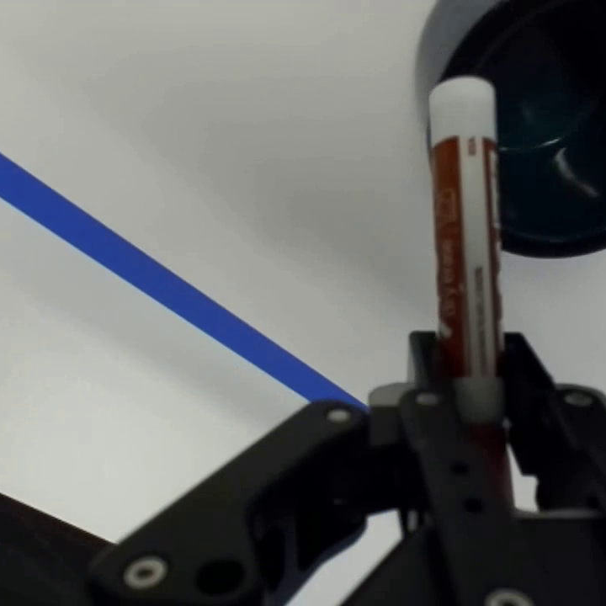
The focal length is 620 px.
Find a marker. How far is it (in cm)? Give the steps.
Pixel: (461, 98)
Edges: (438, 282), (497, 280)
Apparent size = √((497 - 438)² + (282 - 280)²) = 59 px
Actual size ≈ 1.5 cm
Depth = focal length × actual size / apparent size = 620 × 1.5 / 59 = 15.8 cm
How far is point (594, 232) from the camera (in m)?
0.238
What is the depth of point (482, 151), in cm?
15.6
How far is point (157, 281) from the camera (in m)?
0.358
